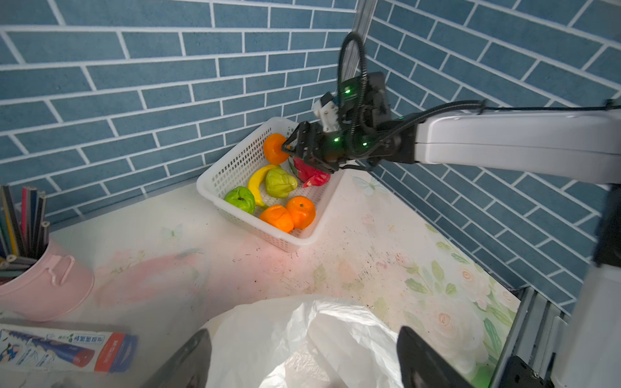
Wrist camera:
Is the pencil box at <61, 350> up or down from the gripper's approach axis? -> down
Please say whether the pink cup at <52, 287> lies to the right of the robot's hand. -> No.
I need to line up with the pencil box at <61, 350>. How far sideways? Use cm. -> left 35.1
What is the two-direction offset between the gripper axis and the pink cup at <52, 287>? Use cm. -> left 36.4 / down 14.9
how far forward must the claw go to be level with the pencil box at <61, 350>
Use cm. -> 13.0
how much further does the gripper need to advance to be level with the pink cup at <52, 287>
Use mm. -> 170
